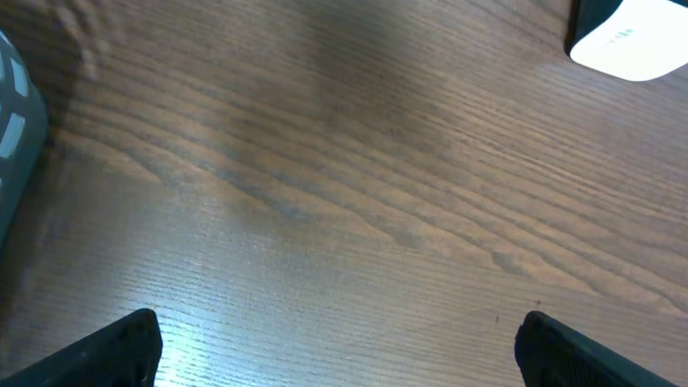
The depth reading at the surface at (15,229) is 21.3 centimetres.
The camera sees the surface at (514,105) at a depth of 30.3 centimetres.
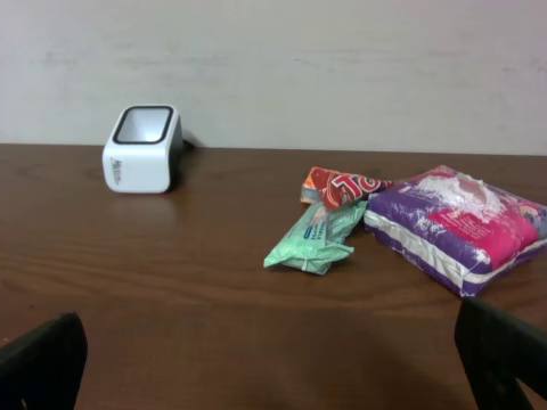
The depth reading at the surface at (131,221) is 44.1 centimetres.
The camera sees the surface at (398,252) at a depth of 38.7 centimetres.
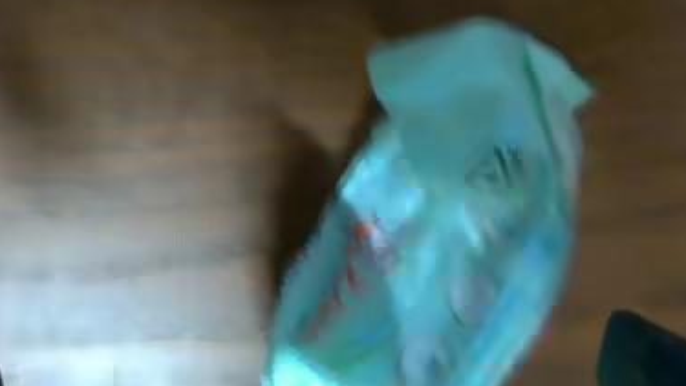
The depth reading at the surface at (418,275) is 13.6 centimetres.
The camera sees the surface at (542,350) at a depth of 19.8 centimetres.
